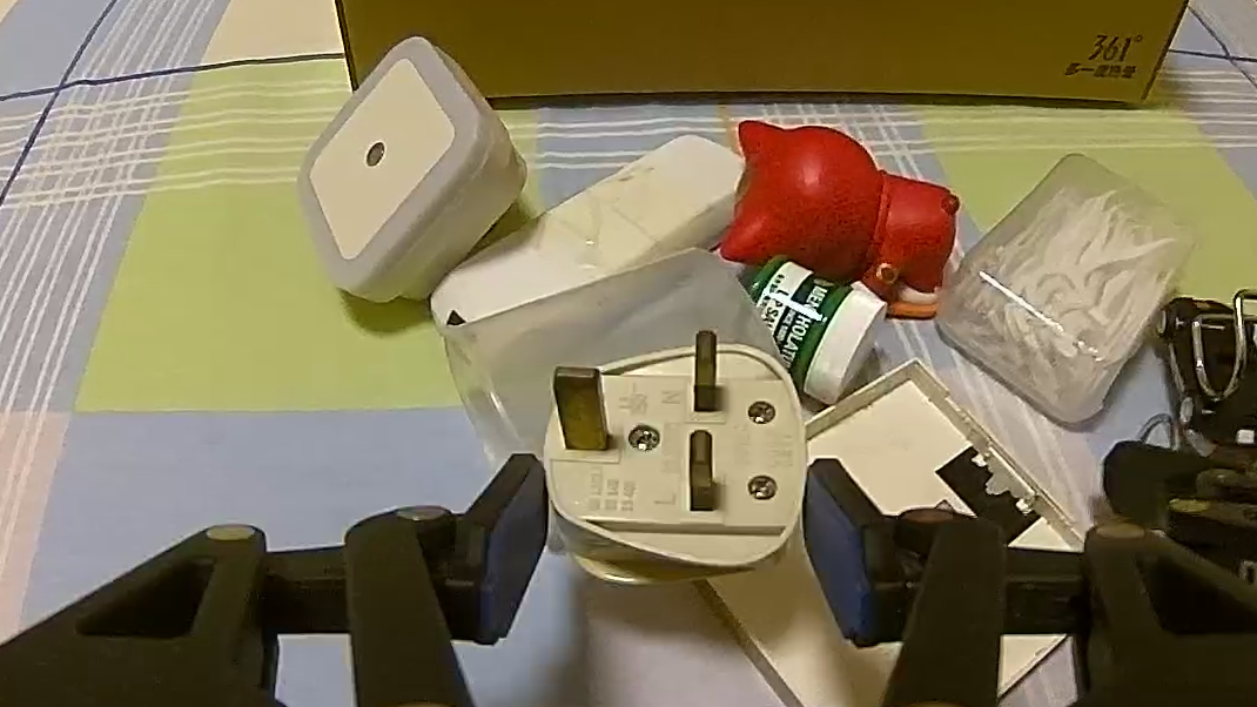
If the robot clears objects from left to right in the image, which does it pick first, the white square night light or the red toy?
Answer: the white square night light
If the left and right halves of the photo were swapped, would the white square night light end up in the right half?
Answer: yes
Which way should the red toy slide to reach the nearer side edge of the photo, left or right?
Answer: right
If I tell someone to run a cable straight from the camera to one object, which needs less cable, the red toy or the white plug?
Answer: the white plug
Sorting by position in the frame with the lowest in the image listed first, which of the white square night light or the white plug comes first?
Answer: the white plug
